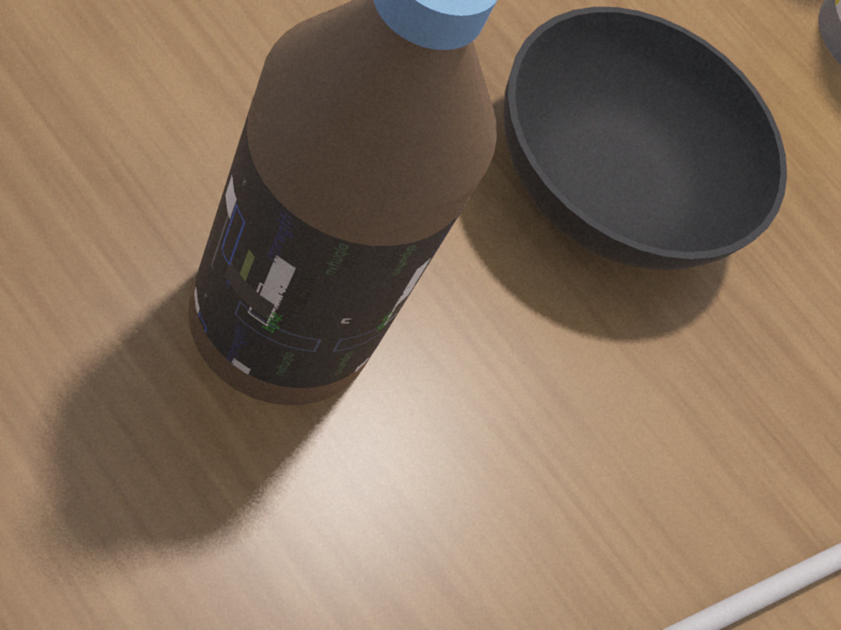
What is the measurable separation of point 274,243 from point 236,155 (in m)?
0.03

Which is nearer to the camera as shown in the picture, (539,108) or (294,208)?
(294,208)

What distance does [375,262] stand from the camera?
0.36 meters

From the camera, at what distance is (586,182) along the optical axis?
0.54 meters

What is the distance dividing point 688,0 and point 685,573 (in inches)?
11.55

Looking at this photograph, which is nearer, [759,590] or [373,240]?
[373,240]

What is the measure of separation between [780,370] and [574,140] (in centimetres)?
13.1

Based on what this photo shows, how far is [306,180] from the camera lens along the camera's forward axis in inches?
13.37

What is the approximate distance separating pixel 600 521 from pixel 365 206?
184mm

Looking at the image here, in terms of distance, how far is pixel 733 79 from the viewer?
543 millimetres

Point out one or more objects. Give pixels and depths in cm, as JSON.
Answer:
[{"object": "bottle", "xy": [341, 192], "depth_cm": 33.8}]

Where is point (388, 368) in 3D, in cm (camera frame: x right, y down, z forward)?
(-1.2, 2.0, 47.0)

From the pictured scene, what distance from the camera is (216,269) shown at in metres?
0.41

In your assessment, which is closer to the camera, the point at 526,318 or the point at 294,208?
the point at 294,208

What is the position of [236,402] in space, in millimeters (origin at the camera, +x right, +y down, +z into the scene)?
(-65, 31, 444)

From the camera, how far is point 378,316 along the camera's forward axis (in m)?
0.40

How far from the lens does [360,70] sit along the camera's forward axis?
324mm

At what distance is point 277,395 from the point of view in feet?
1.45
